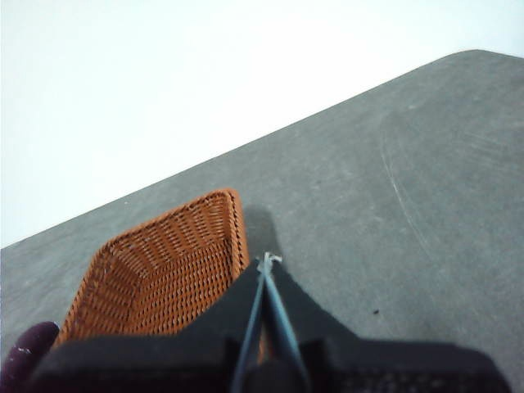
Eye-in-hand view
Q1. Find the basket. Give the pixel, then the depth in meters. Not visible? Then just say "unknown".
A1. (163,271), 0.46m

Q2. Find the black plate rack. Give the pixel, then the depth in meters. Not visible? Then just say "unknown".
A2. unknown

